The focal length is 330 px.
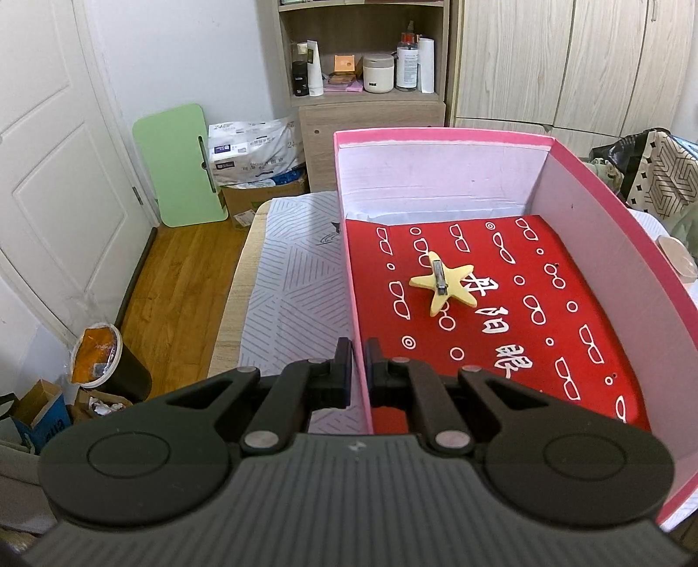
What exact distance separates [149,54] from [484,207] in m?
1.36

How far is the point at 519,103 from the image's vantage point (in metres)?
0.84

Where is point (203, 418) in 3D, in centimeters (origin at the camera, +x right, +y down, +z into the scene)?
(-3.3, 3.3, 6.2)

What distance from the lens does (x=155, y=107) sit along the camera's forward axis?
3.508 feet

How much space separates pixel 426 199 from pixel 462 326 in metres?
0.13

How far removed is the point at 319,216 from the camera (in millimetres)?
329

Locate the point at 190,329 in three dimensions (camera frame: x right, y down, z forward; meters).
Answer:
(-0.587, 0.211, 1.051)

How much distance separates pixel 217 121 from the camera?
1176 mm

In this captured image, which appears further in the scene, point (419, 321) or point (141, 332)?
point (141, 332)

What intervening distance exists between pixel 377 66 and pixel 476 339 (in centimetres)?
91.7

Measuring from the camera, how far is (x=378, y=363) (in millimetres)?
104

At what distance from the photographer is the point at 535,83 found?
2.567ft

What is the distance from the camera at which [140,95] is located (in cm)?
101.0

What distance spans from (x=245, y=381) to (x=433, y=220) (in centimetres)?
24.7

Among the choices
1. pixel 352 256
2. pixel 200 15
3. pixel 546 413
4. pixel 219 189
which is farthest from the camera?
pixel 219 189

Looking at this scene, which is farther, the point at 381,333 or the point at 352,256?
the point at 352,256

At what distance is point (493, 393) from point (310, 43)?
1030 millimetres

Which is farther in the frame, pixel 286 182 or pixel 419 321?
pixel 286 182

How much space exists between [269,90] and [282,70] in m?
0.32

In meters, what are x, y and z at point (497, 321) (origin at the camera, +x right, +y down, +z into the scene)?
(0.096, 0.035, 0.206)

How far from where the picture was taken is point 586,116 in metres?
0.85

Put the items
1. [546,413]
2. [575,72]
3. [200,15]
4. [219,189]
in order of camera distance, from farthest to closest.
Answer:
1. [219,189]
2. [200,15]
3. [575,72]
4. [546,413]

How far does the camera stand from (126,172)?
1.18 meters
